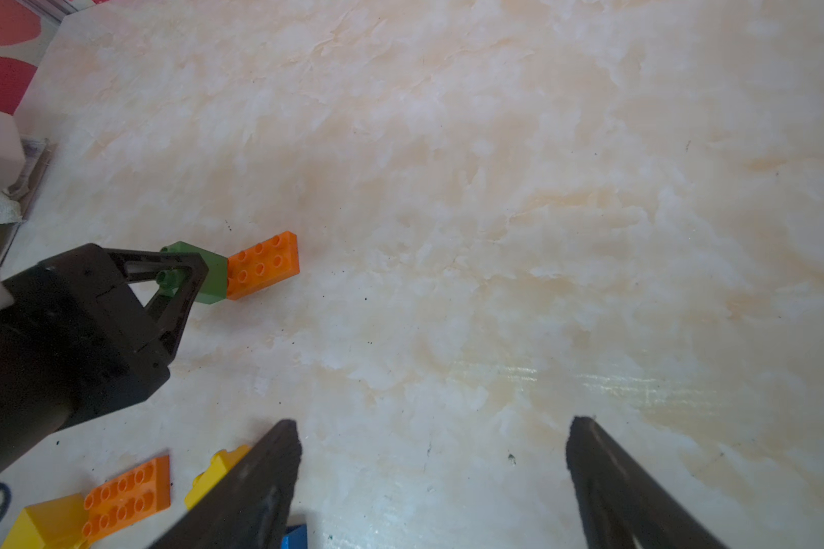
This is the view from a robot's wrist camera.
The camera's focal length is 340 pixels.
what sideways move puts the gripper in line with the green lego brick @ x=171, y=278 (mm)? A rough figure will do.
Left: 152 mm.
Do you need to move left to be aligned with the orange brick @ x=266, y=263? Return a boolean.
True
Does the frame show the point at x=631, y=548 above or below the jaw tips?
Below.
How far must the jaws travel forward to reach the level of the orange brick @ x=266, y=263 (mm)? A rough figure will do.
Approx. 164 mm.
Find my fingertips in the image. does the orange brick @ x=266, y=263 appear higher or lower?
Higher.
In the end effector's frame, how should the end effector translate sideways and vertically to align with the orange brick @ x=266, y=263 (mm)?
Left: 127 mm, then down: 40 mm.
